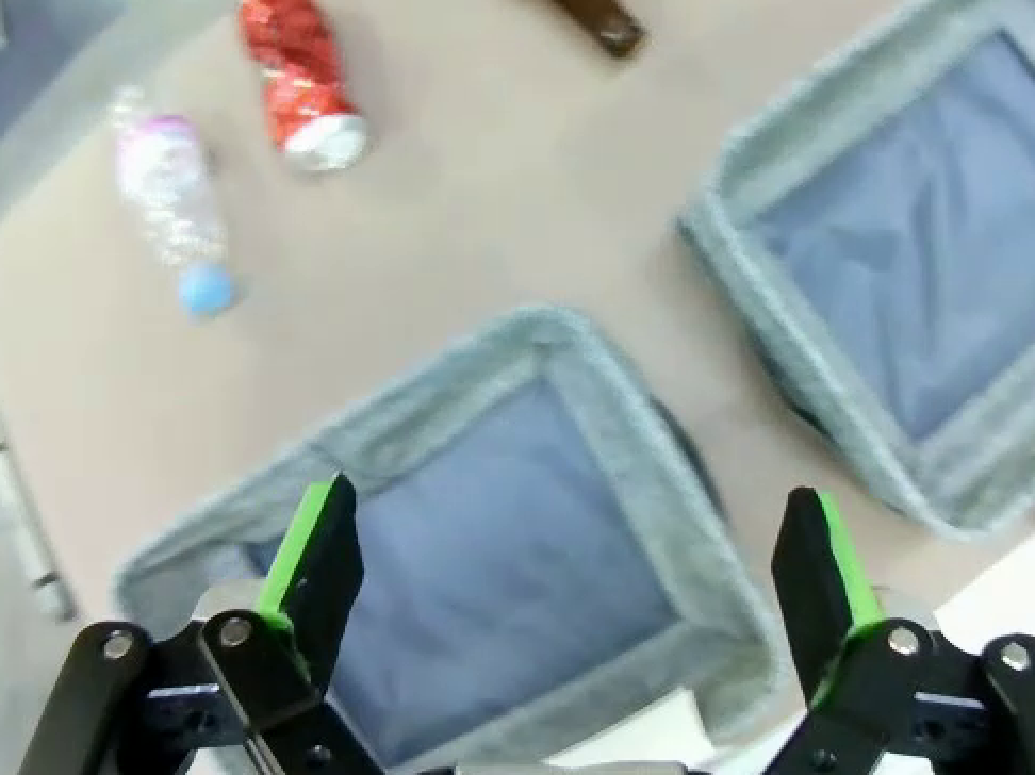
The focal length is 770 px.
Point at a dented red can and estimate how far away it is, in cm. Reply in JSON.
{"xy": [303, 73], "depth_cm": 44.2}
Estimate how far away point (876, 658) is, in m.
0.088
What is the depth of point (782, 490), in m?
0.401
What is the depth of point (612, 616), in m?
0.406
